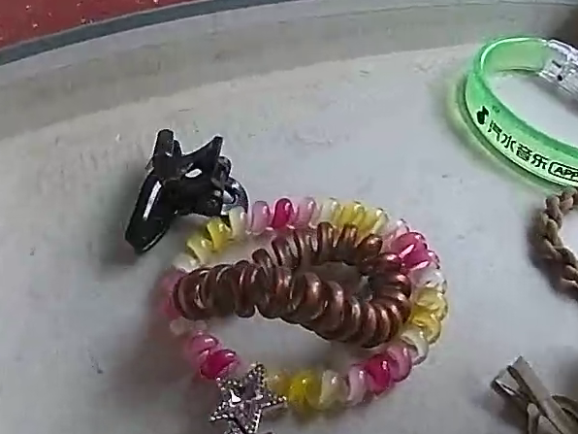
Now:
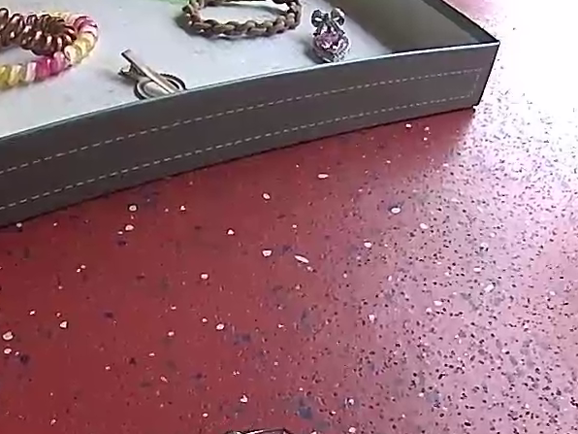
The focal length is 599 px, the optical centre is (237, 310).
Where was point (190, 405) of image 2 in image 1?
out of view
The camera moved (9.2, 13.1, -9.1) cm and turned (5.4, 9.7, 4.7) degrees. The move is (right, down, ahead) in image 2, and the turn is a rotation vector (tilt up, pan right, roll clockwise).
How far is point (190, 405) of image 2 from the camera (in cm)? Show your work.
Same point in image 1: out of view, so can't triangulate
Estimated depth ≈ 15.8 cm
